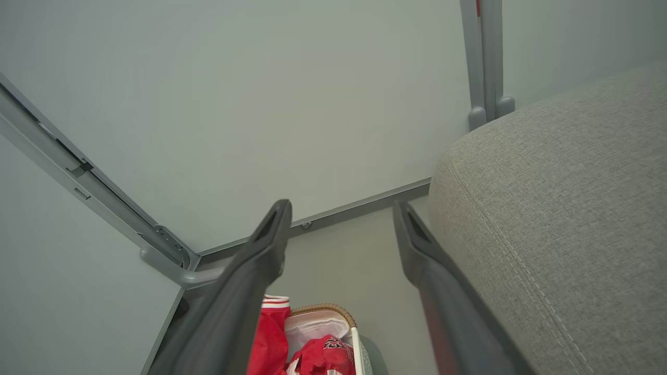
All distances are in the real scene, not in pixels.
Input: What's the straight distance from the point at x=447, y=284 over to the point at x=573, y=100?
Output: 15 in.
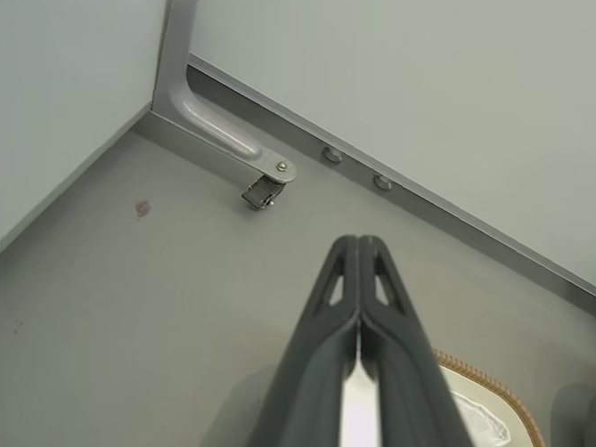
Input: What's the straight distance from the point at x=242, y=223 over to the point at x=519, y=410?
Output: 16 in.
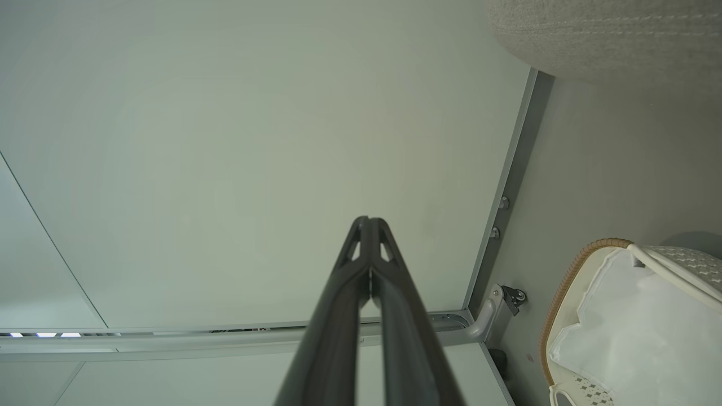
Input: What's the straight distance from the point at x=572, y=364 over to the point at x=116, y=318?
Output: 45 in.
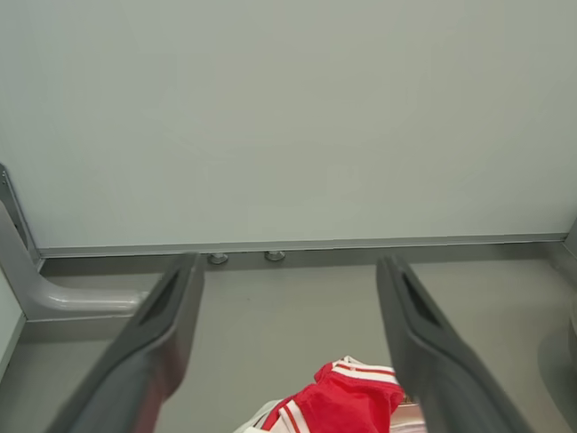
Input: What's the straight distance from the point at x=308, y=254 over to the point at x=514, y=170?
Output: 15 in.
